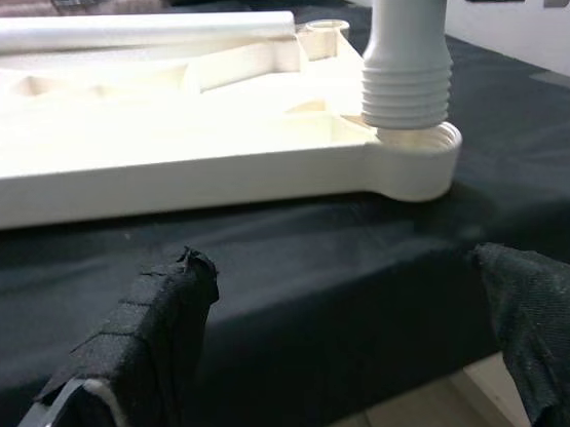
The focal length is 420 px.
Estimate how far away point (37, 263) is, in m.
0.221
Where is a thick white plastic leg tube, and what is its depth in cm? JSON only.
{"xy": [408, 72], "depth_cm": 21.4}
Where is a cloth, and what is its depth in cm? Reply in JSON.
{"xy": [352, 303], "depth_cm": 20.2}
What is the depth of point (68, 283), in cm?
20.8
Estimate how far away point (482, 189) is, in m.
0.273
